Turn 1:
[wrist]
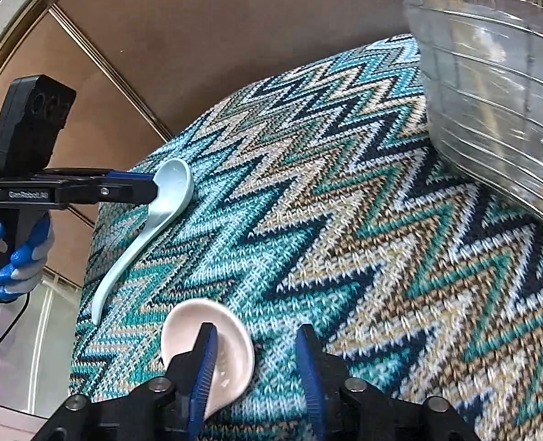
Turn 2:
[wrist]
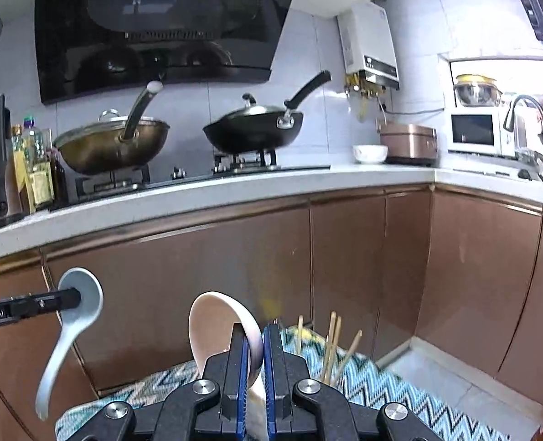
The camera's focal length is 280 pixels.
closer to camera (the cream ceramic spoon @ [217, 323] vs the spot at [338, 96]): the cream ceramic spoon @ [217, 323]
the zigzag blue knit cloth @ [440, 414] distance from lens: 12.3 inches
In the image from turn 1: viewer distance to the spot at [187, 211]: 8.2 inches
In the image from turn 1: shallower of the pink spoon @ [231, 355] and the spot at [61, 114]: the pink spoon @ [231, 355]
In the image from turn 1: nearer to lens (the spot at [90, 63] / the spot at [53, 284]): the spot at [90, 63]
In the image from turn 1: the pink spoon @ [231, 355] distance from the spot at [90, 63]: 15.1 inches
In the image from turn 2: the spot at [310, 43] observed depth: 49.1 inches
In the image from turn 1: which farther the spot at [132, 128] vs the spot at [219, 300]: the spot at [132, 128]
